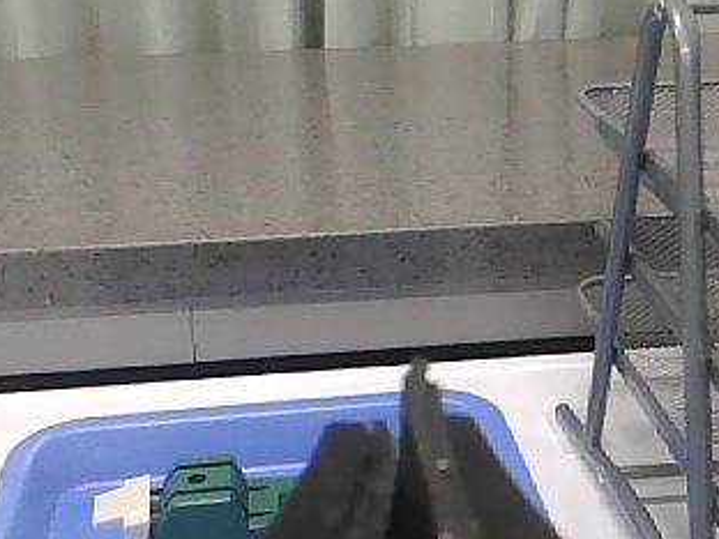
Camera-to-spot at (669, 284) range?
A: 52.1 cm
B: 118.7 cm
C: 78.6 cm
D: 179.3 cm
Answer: A
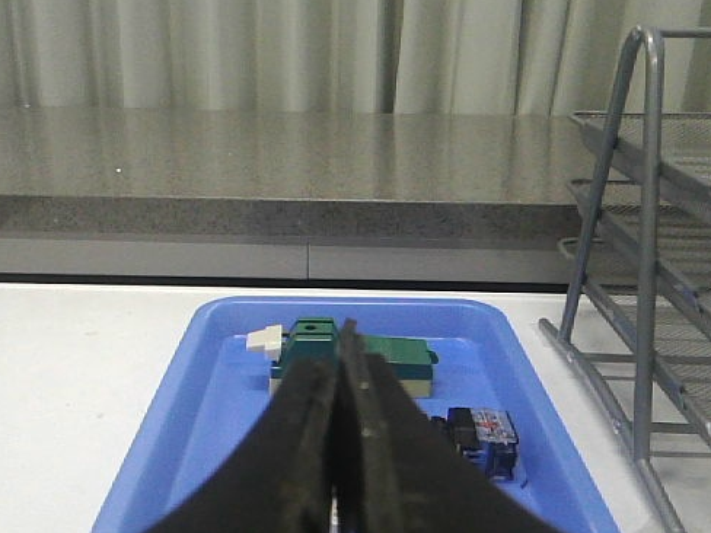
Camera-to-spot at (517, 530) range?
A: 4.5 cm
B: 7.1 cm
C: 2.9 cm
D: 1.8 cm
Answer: B
